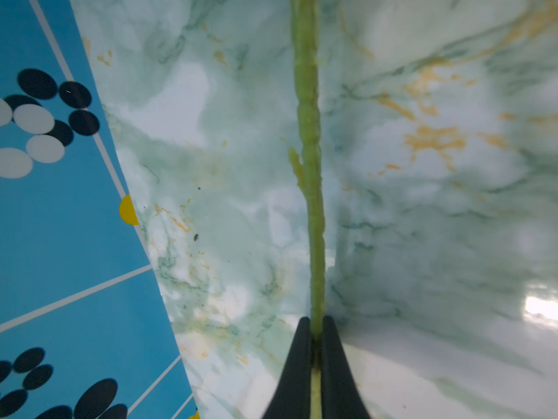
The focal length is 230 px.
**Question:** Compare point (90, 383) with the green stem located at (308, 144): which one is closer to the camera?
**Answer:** Closer: the green stem located at (308, 144)

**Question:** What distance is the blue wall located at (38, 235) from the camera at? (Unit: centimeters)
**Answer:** Around 17.7 cm.

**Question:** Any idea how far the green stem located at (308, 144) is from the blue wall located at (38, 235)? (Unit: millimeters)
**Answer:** My estimate is 197 mm.

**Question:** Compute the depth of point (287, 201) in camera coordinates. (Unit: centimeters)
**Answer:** It's 8.4 cm away.

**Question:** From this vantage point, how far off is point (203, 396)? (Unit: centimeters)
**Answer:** Approximately 18.9 cm.

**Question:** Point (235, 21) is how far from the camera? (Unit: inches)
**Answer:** 2.8 in.

